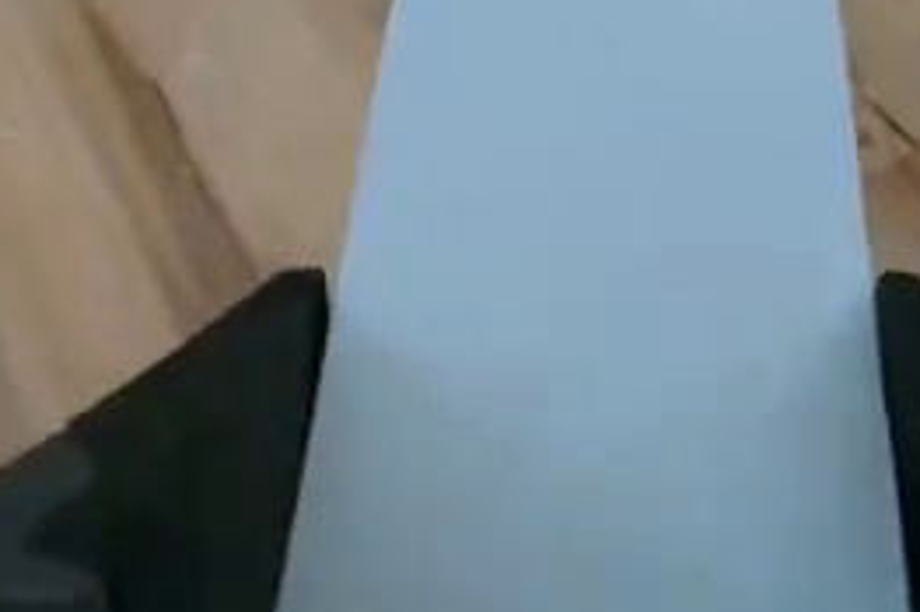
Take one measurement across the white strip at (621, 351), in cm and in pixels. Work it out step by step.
Actual span ≈ 4.4 cm
Opposite edges: (330, 351), (872, 351)
Span in pixels = 872 - 330 = 542 px
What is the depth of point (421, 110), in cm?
10.1
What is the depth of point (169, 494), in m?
0.07
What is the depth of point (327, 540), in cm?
8.2
